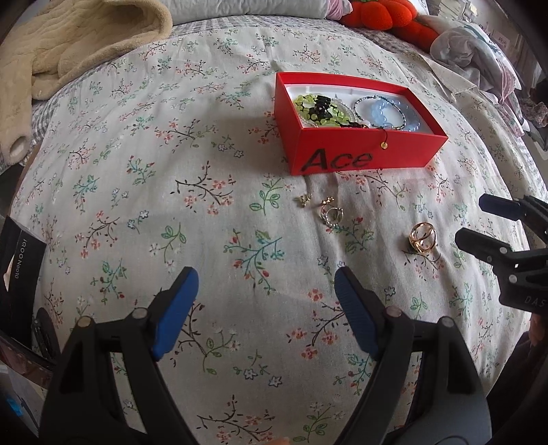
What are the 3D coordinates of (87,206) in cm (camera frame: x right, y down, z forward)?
(-19.1, -1.1, 16.9)

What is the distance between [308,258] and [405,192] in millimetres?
126

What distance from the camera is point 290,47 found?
1.027 ft

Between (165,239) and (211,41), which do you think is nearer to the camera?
(165,239)

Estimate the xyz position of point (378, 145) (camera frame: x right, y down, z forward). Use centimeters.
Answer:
(10.0, -6.2, 16.0)

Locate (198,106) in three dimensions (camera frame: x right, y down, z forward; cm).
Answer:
(-8.5, -14.1, 23.6)

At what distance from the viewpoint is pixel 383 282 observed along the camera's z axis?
143 mm

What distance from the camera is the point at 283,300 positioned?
0.471 ft

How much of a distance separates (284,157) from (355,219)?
3.53 inches

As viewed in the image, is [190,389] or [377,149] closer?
[190,389]

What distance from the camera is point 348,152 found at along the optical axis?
16.7 cm

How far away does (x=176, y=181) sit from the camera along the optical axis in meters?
0.178

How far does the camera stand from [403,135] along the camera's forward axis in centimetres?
14.7

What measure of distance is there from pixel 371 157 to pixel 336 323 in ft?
0.488

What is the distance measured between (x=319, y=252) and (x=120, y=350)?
14.9 centimetres

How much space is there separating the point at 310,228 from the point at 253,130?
12.1 cm

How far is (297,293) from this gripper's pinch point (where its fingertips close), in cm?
3.7

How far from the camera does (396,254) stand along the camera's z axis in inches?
5.98

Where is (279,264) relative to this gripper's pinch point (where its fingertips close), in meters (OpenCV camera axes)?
(0.011, 0.002, 0.027)

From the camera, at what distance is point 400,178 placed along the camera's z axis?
0.189 meters

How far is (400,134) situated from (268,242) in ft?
0.486

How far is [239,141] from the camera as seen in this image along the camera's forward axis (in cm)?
20.7

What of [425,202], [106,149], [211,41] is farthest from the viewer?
[211,41]

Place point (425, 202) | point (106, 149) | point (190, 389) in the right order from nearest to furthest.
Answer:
1. point (190, 389)
2. point (425, 202)
3. point (106, 149)

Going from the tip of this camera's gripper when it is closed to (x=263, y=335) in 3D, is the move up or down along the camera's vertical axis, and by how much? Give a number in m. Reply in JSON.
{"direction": "down", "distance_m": 0.049}

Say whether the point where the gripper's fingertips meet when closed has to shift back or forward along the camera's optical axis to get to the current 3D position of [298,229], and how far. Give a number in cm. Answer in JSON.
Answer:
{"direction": "forward", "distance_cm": 4.1}

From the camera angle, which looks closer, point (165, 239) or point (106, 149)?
point (165, 239)
